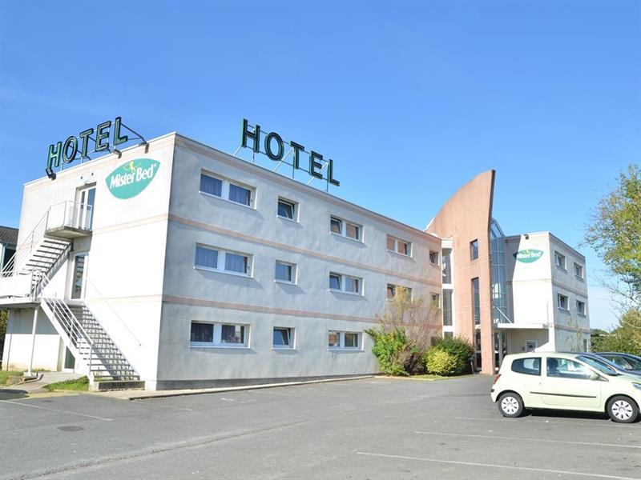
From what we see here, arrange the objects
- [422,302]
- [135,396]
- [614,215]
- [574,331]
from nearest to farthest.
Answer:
[135,396] < [614,215] < [422,302] < [574,331]

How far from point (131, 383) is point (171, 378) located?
1277 millimetres

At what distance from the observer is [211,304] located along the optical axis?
66.4 ft

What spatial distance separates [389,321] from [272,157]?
34.7 ft

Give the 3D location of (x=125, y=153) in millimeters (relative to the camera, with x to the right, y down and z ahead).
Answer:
(-7489, -3337, 21609)

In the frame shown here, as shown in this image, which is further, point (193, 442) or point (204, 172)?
point (204, 172)

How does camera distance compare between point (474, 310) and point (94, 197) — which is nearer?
point (94, 197)

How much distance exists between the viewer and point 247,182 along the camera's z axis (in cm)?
2239

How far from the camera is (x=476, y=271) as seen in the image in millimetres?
32625

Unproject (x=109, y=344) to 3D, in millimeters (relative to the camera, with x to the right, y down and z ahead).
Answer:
(-7377, 3654, 19672)

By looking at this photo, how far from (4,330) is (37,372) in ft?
28.0

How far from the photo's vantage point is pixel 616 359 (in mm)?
17672

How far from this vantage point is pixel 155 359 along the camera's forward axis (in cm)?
1823

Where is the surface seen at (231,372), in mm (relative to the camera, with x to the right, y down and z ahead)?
(-3275, 4862, 20641)

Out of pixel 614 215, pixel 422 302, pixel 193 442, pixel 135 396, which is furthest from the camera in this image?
pixel 422 302

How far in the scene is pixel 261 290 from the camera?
22.4 metres

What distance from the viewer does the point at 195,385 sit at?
1927 cm

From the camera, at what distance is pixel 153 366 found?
1827 centimetres

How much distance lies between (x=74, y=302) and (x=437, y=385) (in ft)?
48.1

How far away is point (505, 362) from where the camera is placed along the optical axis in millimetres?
13531

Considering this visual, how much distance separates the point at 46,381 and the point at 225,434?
37.2 feet

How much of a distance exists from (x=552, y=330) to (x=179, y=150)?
87.9 feet

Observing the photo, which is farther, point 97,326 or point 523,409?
point 97,326
